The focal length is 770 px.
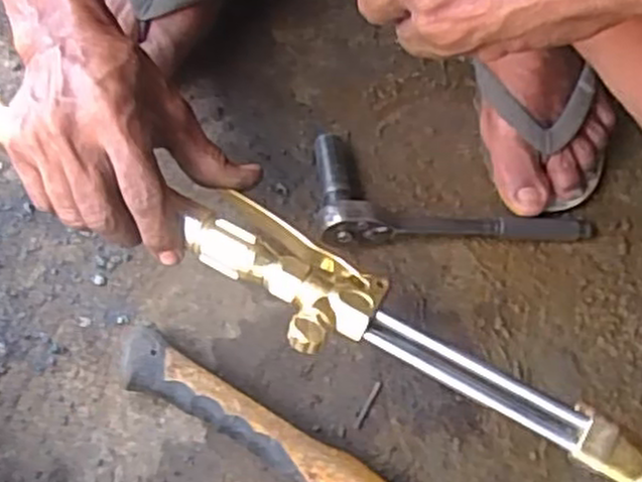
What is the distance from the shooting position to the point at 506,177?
562mm

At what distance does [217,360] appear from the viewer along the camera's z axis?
48.3 cm

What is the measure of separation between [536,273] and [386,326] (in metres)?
0.206

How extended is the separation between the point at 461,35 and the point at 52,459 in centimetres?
33.3

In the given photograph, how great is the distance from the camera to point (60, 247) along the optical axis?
494mm

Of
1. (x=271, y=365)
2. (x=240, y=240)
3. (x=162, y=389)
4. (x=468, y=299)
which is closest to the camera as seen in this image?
(x=240, y=240)

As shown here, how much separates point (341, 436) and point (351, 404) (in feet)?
0.070

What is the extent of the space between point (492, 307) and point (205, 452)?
21.7 cm

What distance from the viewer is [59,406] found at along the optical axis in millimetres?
451

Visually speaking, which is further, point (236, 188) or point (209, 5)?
point (209, 5)

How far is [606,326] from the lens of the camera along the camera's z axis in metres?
0.554

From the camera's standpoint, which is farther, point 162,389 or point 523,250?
point 523,250

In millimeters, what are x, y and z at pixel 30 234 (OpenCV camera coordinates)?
(-193, -5, 493)

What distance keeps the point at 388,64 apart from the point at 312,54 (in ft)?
0.196

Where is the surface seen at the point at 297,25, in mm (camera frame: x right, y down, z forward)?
(-19, -169, 614)

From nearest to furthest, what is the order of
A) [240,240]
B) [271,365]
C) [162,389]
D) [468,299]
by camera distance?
[240,240]
[162,389]
[271,365]
[468,299]

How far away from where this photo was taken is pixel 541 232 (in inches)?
22.22

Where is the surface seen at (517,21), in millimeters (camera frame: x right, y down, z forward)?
(60, -68, 251)

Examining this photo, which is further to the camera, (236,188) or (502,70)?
(502,70)

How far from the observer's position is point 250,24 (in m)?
0.594

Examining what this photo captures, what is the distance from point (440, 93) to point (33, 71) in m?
0.318

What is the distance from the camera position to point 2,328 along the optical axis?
18.21 inches

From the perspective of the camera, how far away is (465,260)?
1.805 ft
